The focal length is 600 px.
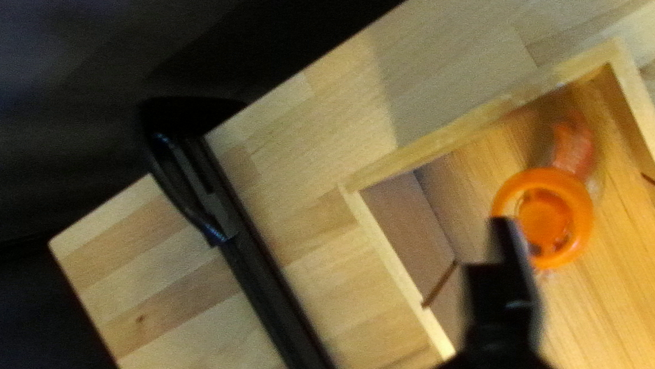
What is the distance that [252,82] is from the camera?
29.27 inches

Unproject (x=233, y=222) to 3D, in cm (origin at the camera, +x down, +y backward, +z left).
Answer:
(2.5, -39.0, 5.8)

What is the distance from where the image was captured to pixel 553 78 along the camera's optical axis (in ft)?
0.722

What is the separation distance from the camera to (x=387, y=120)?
0.363m

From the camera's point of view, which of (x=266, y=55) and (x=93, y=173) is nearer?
(x=266, y=55)

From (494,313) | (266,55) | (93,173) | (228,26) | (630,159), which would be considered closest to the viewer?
(494,313)

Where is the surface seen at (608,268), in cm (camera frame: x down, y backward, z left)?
(4.7, -31.8, -15.8)

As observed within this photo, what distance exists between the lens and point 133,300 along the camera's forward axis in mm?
446

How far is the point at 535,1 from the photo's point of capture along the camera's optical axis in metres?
0.325

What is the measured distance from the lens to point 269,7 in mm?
602

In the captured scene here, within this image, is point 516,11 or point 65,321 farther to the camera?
point 65,321

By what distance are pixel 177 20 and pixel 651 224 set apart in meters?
0.421

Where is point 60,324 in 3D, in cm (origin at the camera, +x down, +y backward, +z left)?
(18.1, -81.1, 34.0)

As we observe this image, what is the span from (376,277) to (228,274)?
105 mm

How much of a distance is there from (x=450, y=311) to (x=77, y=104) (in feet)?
1.441

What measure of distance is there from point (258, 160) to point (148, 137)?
0.067 m

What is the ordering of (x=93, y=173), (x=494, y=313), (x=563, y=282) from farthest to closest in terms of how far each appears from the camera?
(x=93, y=173) → (x=563, y=282) → (x=494, y=313)

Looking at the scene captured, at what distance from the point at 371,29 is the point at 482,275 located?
253 millimetres

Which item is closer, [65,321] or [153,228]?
[153,228]

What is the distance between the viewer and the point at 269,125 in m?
0.391

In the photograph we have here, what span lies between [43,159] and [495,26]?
0.507m

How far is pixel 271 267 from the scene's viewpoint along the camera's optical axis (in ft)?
1.306

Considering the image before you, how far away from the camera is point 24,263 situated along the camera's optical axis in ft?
2.703
